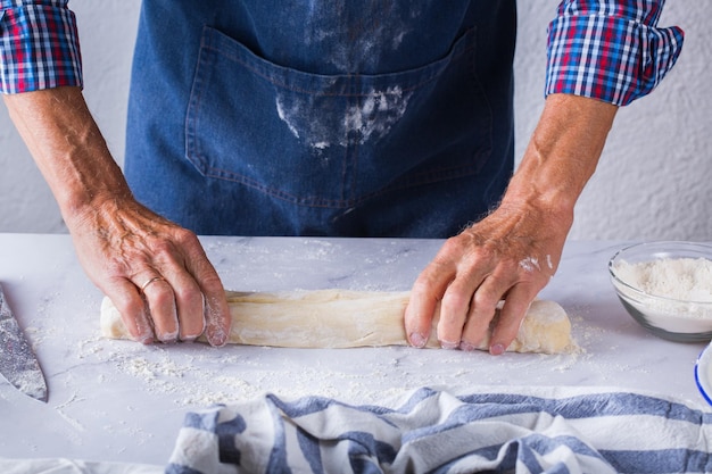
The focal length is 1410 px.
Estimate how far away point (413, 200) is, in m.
1.508
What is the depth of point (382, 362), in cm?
122.8
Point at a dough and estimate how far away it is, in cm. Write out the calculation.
Location: (353, 321)
Endpoints: (104, 314), (568, 327)
Span in pixels = √((568 − 104)² + (327 − 314)²) = 464 px
Physical span ≈ 40.9 cm
Distance = focal length × physical span / span in pixels = 1410 × 40.9 / 464 = 124.3 cm
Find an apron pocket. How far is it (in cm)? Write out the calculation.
Location: (333, 125)
Endpoints: (185, 121), (490, 127)
Span in pixels = √((490 − 185)² + (127 − 121)²) = 305 px
Physical span ≈ 31.1 cm
Distance = focal length × physical span / span in pixels = 1410 × 31.1 / 305 = 143.8 cm
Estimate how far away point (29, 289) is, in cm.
132.8
